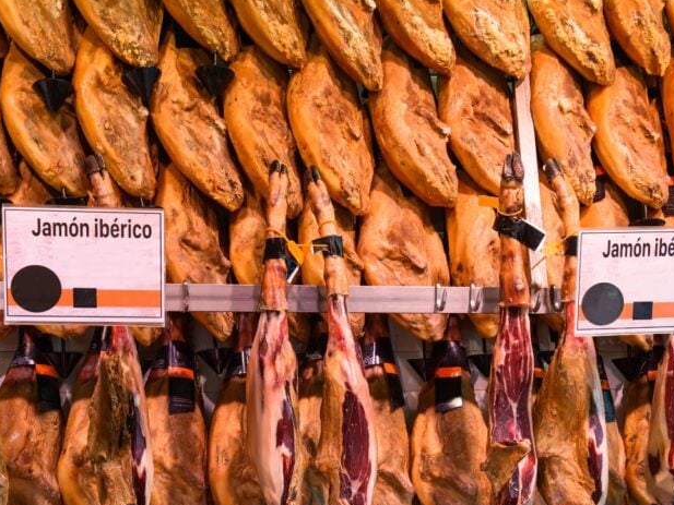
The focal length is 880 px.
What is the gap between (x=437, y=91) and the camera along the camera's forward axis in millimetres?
3138

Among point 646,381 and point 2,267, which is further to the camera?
point 646,381

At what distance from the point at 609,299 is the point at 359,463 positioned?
860 mm

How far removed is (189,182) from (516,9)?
1.28 metres

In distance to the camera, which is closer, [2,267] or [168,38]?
[2,267]

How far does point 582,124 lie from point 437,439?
1.21m

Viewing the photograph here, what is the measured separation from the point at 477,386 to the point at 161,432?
44.7 inches

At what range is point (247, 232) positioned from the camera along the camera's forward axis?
2838mm

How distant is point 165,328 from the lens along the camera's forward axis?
278 cm

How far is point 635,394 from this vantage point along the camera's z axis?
3.22 meters

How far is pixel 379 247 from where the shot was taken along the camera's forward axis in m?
2.87

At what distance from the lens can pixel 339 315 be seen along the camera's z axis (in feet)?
8.25

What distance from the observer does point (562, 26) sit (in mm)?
3081

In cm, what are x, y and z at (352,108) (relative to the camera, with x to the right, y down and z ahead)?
(5, -48, 296)

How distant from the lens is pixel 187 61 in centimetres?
287

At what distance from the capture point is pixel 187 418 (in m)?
2.74

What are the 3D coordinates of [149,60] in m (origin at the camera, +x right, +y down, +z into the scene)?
(-0.59, -0.60, 2.76)

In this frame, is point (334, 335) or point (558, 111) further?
point (558, 111)

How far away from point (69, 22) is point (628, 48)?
1.95 meters

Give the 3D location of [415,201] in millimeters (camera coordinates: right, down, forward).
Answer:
(270, -176, 3024)

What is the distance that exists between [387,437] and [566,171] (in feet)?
3.59
